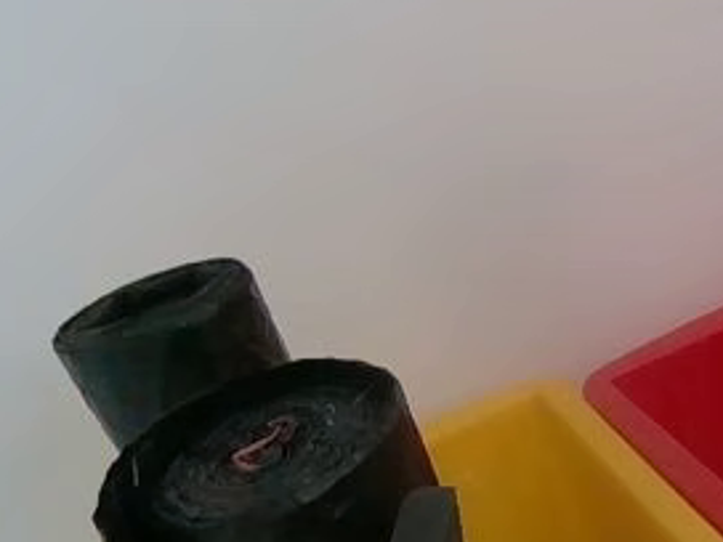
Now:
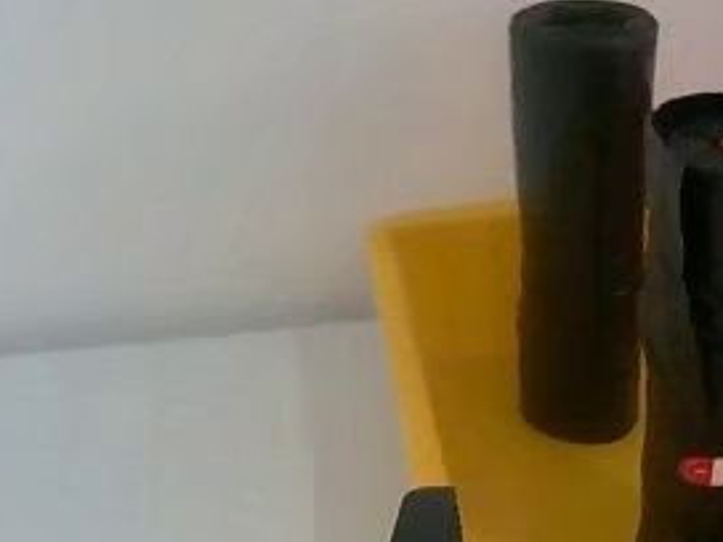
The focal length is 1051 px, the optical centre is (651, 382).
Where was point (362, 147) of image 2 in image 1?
[42, 501]
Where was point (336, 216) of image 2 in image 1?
out of view
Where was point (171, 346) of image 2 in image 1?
out of view
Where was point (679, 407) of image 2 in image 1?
out of view
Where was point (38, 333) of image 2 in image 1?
out of view
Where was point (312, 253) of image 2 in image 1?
out of view
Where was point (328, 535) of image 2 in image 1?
out of view
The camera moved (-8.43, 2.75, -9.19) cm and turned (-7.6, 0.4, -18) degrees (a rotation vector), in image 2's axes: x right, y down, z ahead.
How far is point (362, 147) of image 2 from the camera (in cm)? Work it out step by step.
In image 1: (42, 501)
Lens distortion: too large to triangulate
Depth by eye ~ 44.6 cm
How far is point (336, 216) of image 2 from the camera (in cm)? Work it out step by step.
In image 1: out of view, so can't triangulate
Depth by eye ~ 46.2 cm
